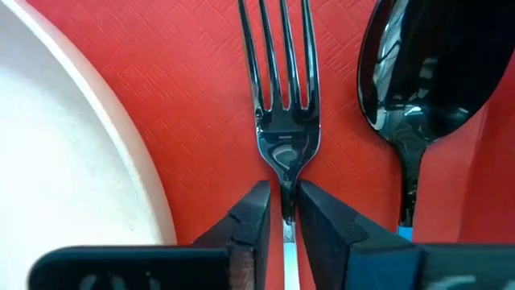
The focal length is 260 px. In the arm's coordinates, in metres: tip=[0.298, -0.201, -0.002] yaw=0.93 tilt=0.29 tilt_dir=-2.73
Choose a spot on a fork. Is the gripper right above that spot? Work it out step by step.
Fork: pixel (288, 138)
Going straight down, the gripper lands at: (286, 191)
Gap right in the image ~ 0.001 m
Gap up in the image ~ 0.023 m
Image right, in the arm's axes = (cos(yaw), sin(yaw)) = (cos(0.93), sin(0.93)) = (0.598, 0.802)
Image up, in the arm's axes = (-sin(yaw), cos(yaw)) = (-0.802, 0.598)
Move = gap right * image right + gap up * image up = 0.001 * (0.598, 0.802) + 0.023 * (-0.802, 0.598) = (-0.018, 0.015) m
Goal = tip + move = (0.298, -0.201) + (-0.018, 0.015) = (0.280, -0.186) m
Distance to move = sqrt((-0.018)**2 + 0.015**2) = 0.023 m
Lined up (within 0.02 m)? 0.023 >= 0.02, so no
